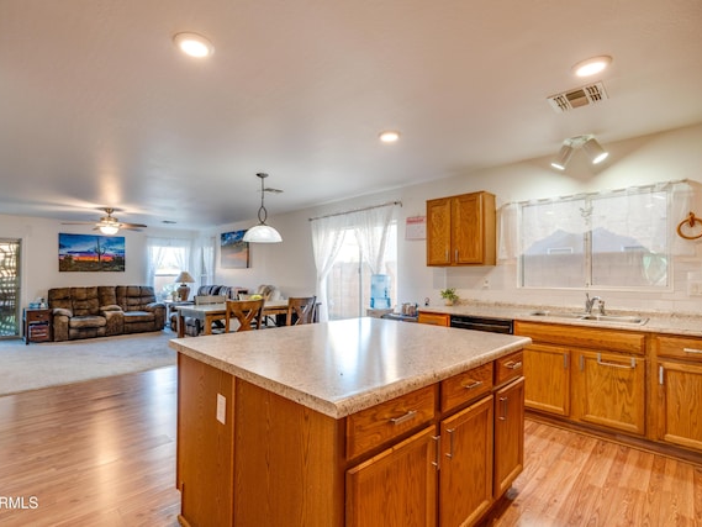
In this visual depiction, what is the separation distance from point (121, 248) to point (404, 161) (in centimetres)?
760

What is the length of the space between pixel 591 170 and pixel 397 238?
230 cm

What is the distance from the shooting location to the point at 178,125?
2875 millimetres

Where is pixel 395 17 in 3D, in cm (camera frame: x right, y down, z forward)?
(21, -114, 168)

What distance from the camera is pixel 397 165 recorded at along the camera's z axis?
4.01 meters

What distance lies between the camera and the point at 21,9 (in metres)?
1.60

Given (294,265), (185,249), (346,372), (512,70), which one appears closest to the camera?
(346,372)

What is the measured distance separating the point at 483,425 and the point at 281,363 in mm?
1027

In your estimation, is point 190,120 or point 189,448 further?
point 190,120

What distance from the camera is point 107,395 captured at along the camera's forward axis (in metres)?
3.74

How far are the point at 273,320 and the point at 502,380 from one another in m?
4.66

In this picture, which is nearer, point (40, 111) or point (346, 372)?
point (346, 372)

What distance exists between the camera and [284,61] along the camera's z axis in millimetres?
2017

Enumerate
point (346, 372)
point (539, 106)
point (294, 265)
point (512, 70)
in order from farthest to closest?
point (294, 265)
point (539, 106)
point (512, 70)
point (346, 372)

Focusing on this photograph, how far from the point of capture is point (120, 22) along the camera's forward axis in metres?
1.69

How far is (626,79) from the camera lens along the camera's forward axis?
2.26m

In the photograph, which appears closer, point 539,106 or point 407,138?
point 539,106

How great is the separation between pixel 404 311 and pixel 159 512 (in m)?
3.25

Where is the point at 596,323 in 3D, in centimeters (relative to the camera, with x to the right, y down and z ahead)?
(193, 48, 287)

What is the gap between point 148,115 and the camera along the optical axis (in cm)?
269

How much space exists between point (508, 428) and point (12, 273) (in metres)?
9.30

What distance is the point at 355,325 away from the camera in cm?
263

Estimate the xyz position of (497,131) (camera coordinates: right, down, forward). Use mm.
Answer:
(1227, -1104, 3038)
